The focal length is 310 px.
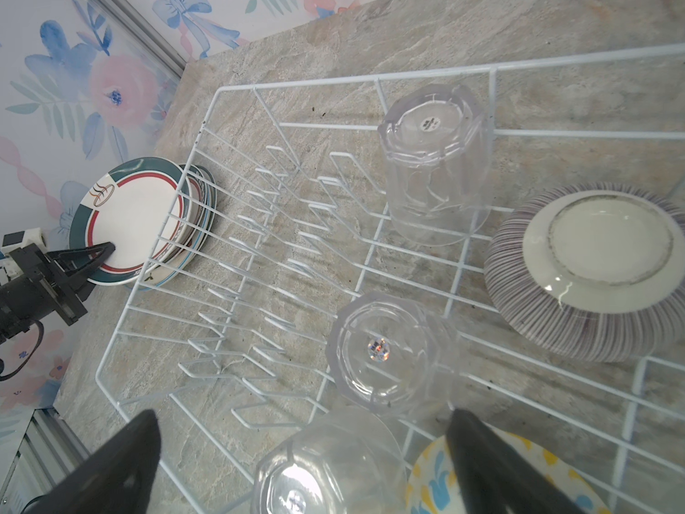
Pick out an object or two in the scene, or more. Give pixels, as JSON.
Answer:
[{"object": "glass cup", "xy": [326, 471]}]

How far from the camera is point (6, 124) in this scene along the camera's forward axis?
1.415ft

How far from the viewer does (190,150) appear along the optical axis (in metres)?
0.541

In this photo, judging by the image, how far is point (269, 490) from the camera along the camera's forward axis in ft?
0.621

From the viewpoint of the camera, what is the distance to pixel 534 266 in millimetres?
206

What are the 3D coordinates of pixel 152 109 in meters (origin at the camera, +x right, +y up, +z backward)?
(-0.430, 0.312, -0.636)

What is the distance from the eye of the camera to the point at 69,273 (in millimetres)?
363

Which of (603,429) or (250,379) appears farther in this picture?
(250,379)

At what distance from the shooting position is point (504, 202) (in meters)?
0.294

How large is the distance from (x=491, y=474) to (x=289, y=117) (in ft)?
1.502

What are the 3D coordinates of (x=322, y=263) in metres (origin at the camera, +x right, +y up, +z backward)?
(-0.026, -0.007, -0.352)

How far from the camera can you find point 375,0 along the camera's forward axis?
44.1 cm

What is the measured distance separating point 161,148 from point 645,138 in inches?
27.61

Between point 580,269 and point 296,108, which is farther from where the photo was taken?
point 296,108

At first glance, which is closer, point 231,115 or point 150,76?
point 231,115

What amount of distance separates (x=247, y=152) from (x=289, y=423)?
0.363 metres

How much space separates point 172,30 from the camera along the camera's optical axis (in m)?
0.581

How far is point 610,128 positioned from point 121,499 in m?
0.374
